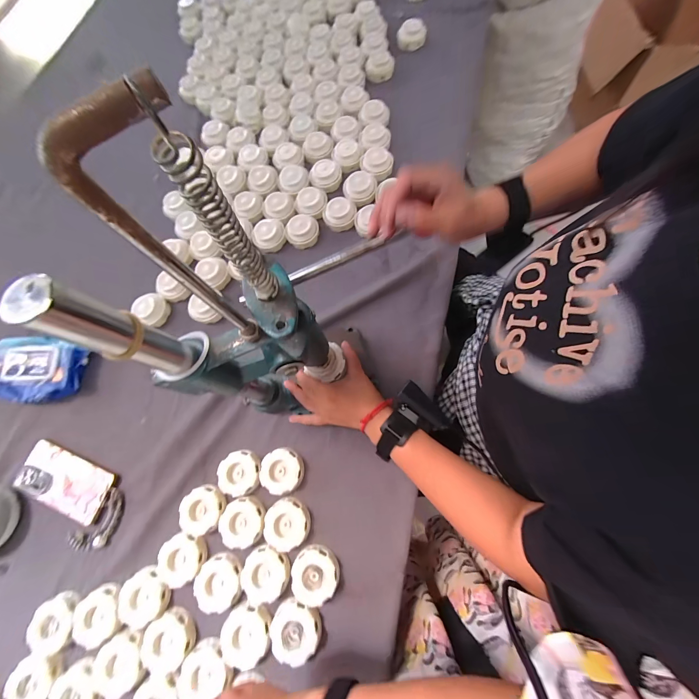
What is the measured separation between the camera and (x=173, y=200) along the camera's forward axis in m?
0.587

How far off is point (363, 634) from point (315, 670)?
0.074m

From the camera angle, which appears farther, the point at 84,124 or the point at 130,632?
the point at 130,632

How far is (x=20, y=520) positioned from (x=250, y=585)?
1.279ft

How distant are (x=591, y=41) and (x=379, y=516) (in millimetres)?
1777

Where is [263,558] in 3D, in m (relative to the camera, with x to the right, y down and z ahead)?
(-0.118, 0.285, 0.401)

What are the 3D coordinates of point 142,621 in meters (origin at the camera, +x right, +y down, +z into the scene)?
(-0.277, 0.364, 0.394)

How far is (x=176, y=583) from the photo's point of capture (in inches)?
15.81

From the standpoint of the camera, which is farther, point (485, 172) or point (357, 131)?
point (485, 172)

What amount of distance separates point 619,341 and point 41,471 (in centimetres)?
75.6

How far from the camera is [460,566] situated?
46.9 cm

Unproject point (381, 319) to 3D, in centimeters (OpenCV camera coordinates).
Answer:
(5.5, -5.1, 50.0)

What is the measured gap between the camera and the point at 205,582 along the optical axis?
1.309ft

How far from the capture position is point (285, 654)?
36.1 centimetres

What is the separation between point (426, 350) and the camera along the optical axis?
484 mm

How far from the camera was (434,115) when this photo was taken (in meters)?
0.821

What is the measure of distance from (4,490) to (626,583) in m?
0.763

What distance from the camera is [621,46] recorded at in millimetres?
1123

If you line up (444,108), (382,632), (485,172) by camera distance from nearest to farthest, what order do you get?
(382,632), (444,108), (485,172)

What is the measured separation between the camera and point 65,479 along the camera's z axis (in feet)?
1.534

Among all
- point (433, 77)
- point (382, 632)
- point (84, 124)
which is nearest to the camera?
point (84, 124)

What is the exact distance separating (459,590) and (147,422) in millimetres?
551

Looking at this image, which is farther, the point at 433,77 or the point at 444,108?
the point at 444,108
